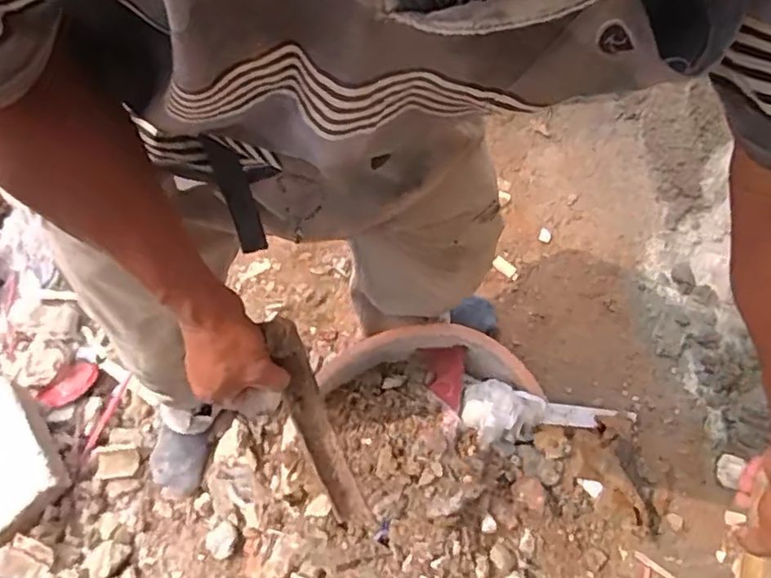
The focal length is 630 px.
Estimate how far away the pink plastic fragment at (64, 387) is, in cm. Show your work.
Opposite edges: (46, 408), (94, 363)
Real size ≈ 12.2 cm
Size in pixels = √((94 − 46)² + (408 − 363)²) = 66 px
Depth = focal length × real size / size in pixels = 630 × 12.2 / 66 = 116.5 cm
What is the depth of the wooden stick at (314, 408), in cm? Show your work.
Opposite edges: (272, 319), (355, 525)
Real size ≈ 23.0 cm
Size in pixels = √((355 − 272)² + (525 − 319)²) = 222 px
Depth = focal length × real size / size in pixels = 630 × 23.0 / 222 = 65.3 cm
